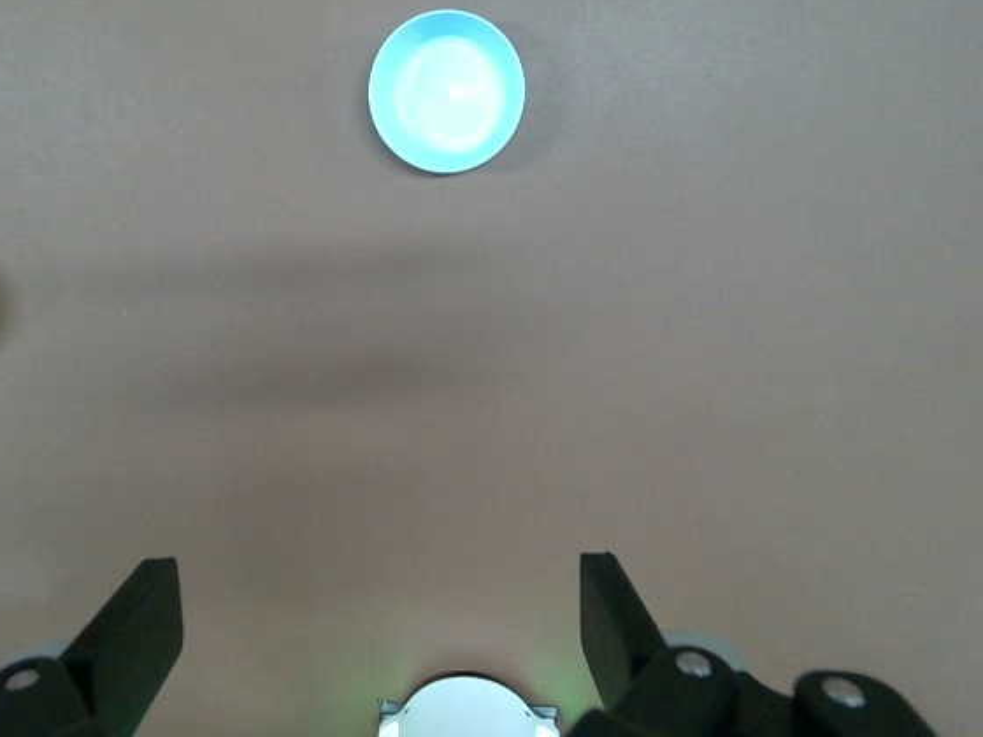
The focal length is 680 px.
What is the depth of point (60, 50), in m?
0.58
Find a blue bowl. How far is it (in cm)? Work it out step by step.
Pixel: (446, 92)
Edge pixels: (446, 11), (446, 172)
Span in pixels = 172 − 11 = 161 px
Physical span ≈ 12.4 cm
Depth = focal length × physical span / span in pixels = 680 × 12.4 / 161 = 52.4 cm
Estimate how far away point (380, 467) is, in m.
0.64
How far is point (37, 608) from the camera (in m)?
0.72
